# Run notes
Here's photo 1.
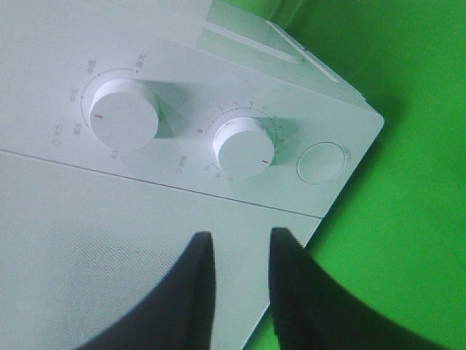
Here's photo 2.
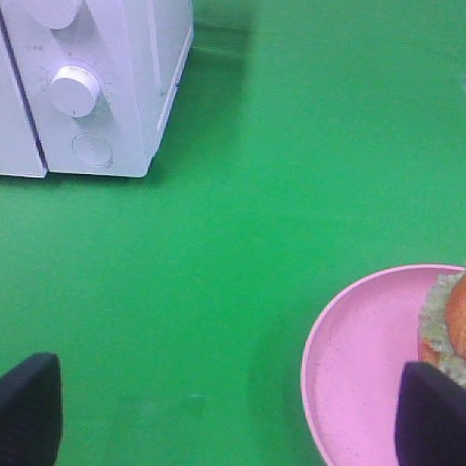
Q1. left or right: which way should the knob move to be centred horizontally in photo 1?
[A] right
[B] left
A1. A

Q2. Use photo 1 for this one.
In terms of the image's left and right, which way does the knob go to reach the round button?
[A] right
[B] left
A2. A

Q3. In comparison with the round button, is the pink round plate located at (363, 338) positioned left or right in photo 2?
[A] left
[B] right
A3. B

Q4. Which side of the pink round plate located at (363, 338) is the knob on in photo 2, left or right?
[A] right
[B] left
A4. B

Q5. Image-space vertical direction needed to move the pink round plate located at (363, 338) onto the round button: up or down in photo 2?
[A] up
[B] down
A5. A

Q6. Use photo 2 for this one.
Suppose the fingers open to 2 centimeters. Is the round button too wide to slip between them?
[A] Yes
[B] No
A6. A

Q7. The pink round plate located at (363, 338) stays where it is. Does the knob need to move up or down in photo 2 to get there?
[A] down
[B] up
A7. A

